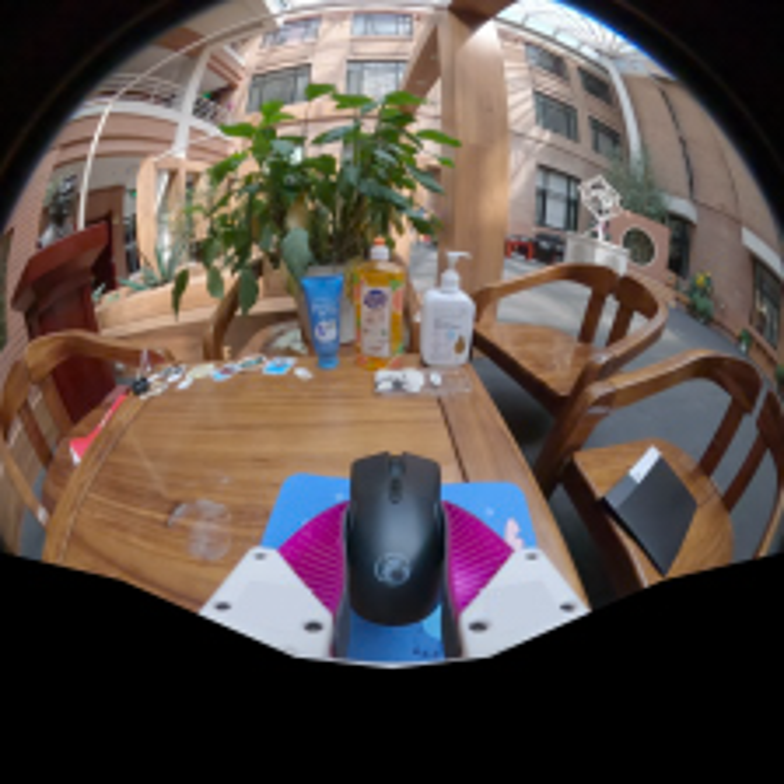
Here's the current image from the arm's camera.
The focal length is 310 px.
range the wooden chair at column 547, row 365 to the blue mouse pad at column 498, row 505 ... 76.5 centimetres.
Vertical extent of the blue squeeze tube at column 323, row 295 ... 14.9 centimetres.
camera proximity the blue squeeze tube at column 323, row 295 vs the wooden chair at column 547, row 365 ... The blue squeeze tube.
